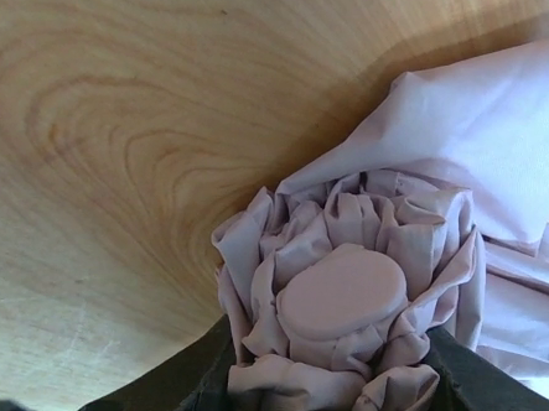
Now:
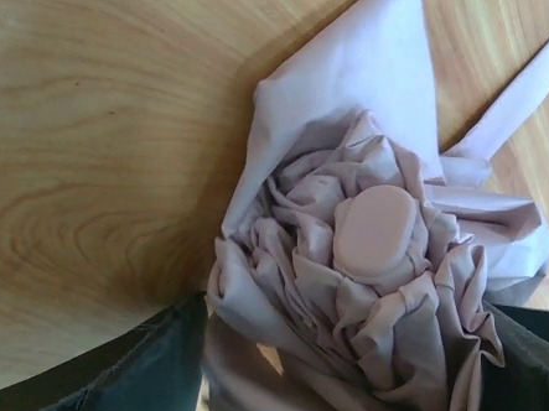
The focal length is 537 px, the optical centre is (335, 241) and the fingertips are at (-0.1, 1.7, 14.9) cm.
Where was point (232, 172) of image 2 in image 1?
[330, 138]
